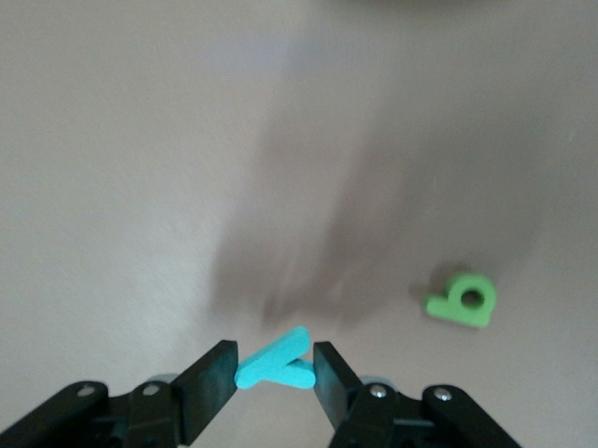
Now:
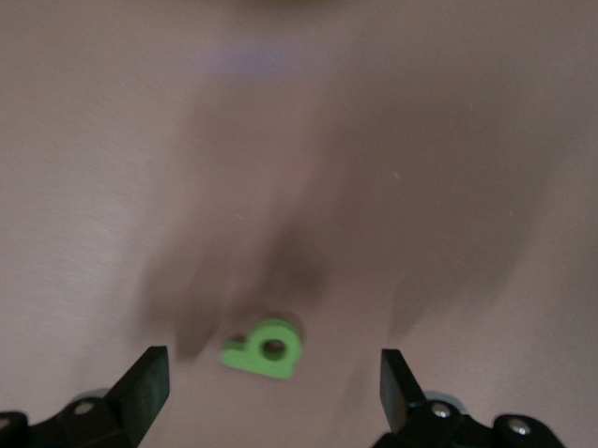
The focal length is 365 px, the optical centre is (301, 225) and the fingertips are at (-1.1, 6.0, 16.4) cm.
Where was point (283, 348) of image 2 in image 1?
[478, 297]
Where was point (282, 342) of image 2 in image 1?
[477, 291]
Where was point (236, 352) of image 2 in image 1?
[439, 302]
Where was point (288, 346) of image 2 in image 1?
[484, 294]
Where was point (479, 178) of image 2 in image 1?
out of view
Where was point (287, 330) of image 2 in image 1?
[482, 279]
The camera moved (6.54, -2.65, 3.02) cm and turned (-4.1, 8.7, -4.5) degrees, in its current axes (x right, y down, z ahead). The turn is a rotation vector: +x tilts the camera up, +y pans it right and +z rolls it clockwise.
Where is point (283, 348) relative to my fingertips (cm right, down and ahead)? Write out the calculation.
Same point in image 1: (478, 297)
Lens distortion: small
Corrected for the turn = (478, 297) rotated by (4.1, -8.7, 4.5) degrees = (408, 277)
Parallax in x = 408 - 283 = 125 px
Pixels from centre = 408 - 301 = 107 px
Depth = (focal length · move right - pixels from centre · move ahead) / parallax = (365 · 6.54 - 107 · 3.02) / 125 = (2387.1 - 323.14) / 125 = 2063.96 / 125 = 16.5 cm
Right of the camera = (x - centre x) · depth / focal length = (283 - 301) · 16.5 / 365 = -0.8 cm
Down from the camera = (y - centre y) · depth / focal length = (348 - 225) · 16.5 / 365 = 5.6 cm
From the fingertips = (right, down, depth) - fingertips = (-0.8, 5.6, 16.5) - (-1.1, 6.0, 16.4) = (0.3, -0.4, 0.1) cm
Would the fingertips close on that exact spot? yes
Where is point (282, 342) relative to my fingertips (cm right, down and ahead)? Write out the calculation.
Same point in image 1: (477, 291)
Lens distortion: small
Corrected for the turn = (477, 291) rotated by (4.1, -8.7, 4.5) degrees = (407, 272)
Parallax in x = 407 - 282 = 125 px
Pixels from centre = 407 - 301 = 106 px
Depth = (focal length · move right - pixels from centre · move ahead) / parallax = (365 · 6.54 - 106 · 3.02) / 125 = (2387.1 - 320.12) / 125 = 2066.98 / 125 = 16.5 cm
Right of the camera = (x - centre x) · depth / focal length = (282 - 301) · 16.5 / 365 = -0.9 cm
Down from the camera = (y - centre y) · depth / focal length = (342 - 225) · 16.5 / 365 = 5.3 cm
From the fingertips = (right, down, depth) - fingertips = (-0.9, 5.3, 16.5) - (-1.1, 6.0, 16.4) = (0.2, -0.7, 0.1) cm
Would the fingertips close on that exact spot? yes
